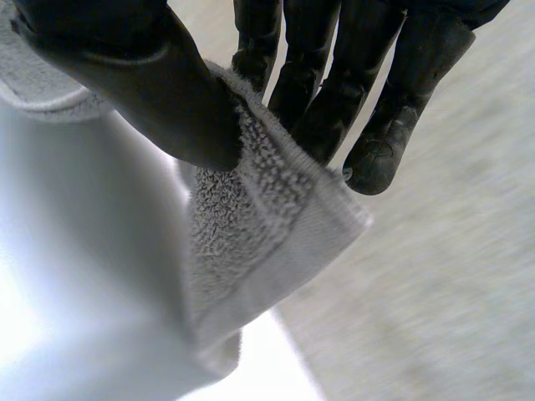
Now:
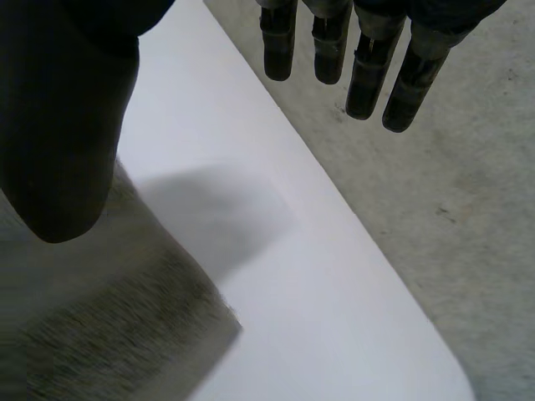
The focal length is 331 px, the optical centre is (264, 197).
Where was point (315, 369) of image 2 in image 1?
out of view
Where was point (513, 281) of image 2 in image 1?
out of view
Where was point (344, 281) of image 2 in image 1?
out of view
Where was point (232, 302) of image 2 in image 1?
out of view
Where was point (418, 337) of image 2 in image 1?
out of view
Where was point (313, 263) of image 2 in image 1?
out of view
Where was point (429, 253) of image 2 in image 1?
out of view
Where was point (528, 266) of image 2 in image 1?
out of view
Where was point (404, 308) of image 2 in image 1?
out of view
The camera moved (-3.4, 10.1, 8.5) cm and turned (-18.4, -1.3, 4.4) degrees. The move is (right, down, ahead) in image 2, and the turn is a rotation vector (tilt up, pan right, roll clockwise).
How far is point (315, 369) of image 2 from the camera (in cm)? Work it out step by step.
In image 1: out of view, so can't triangulate
Estimated depth ≈ 25.8 cm
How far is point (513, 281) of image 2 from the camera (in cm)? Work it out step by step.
In image 1: out of view, so can't triangulate
Estimated depth ≈ 43.5 cm
